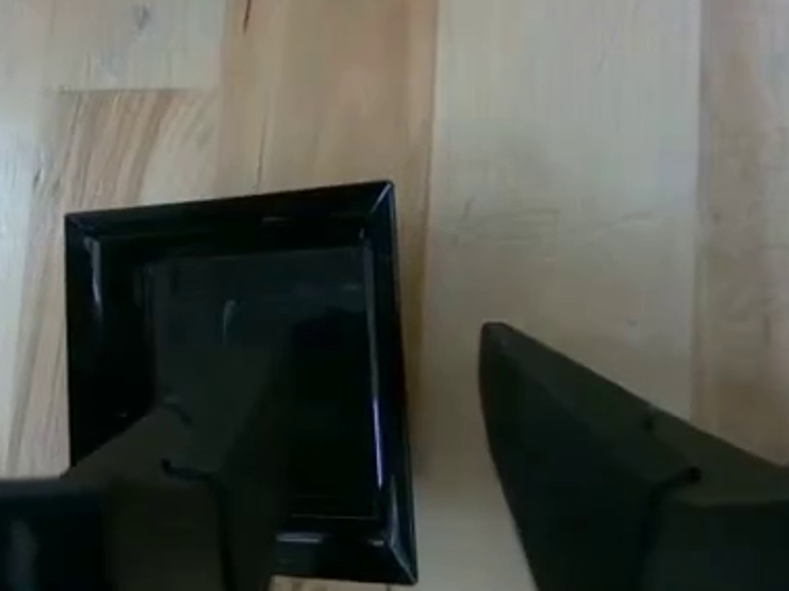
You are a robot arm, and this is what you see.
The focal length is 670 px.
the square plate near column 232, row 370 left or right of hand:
left
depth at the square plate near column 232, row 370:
85 mm
